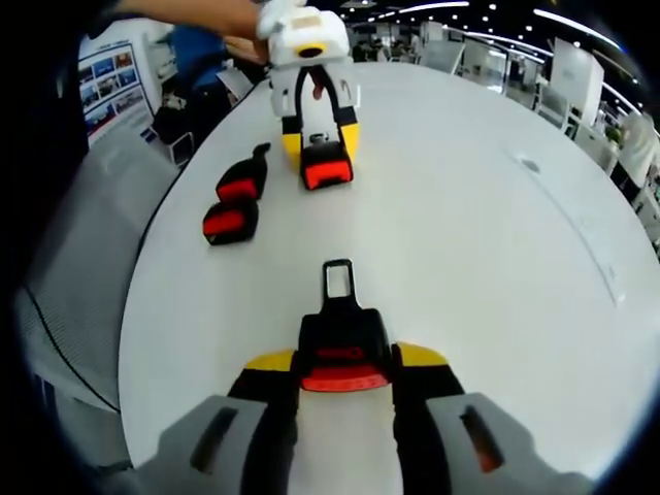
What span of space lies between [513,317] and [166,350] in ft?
0.923

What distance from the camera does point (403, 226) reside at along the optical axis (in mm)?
178

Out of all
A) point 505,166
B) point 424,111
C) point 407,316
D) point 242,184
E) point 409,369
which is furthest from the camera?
point 424,111

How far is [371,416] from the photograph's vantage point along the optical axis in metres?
0.100

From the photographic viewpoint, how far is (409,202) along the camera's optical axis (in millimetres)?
194

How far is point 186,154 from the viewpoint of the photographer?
4.509 feet

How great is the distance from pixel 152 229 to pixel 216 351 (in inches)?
9.35

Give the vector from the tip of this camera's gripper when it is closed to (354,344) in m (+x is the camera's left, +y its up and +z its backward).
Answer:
(-0.004, 0.016, 0.023)

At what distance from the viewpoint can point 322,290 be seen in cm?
15.2

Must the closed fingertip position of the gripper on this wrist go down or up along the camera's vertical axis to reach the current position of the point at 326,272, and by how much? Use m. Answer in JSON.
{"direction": "up", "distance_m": 0.048}

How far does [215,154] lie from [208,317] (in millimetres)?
335

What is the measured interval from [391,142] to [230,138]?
33.2 cm

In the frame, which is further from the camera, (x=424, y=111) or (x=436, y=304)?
(x=424, y=111)

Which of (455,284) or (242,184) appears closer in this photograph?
(455,284)

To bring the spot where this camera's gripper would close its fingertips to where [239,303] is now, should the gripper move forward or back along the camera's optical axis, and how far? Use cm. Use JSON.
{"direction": "forward", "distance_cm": 2.7}

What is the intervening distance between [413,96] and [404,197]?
442mm

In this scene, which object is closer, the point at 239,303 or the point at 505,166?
the point at 239,303

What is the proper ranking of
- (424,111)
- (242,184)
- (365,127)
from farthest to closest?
1. (424,111)
2. (365,127)
3. (242,184)

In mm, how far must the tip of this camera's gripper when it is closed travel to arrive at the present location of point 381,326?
32

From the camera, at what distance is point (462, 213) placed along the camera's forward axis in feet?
0.591

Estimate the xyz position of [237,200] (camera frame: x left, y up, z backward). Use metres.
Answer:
(0.093, 0.049, -0.182)

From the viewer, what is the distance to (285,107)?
0.197 m

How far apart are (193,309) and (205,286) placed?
2.5 cm

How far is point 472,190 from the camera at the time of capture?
0.199 m

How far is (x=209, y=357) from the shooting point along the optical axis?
12.8 centimetres

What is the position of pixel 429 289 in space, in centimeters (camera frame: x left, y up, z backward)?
(-6.4, -2.6, -14.3)

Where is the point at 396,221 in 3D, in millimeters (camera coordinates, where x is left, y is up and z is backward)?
(-50, 28, -182)
